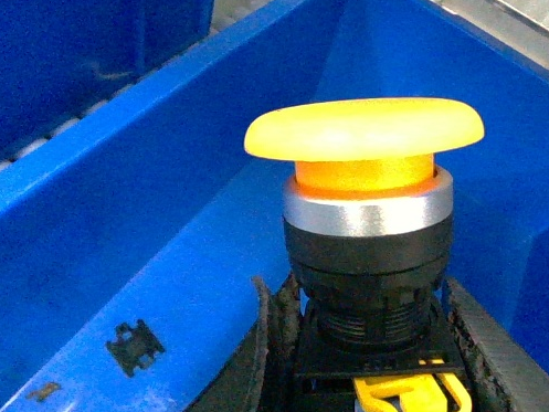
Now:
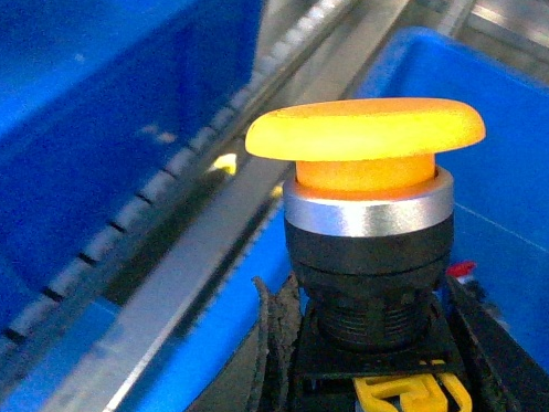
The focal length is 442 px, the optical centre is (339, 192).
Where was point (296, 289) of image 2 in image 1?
on the gripper
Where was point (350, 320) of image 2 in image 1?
on the gripper
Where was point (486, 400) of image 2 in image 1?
on the gripper
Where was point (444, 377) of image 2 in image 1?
on the gripper
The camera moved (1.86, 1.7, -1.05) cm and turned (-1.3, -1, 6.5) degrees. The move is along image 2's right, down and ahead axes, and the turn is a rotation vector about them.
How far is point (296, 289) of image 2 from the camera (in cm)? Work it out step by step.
Match in image 1: it moves with the camera, so can't triangulate
Estimated depth ~ 9.1 cm
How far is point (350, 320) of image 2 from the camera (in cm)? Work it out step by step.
Match in image 1: it moves with the camera, so can't triangulate
Estimated depth ~ 7.4 cm
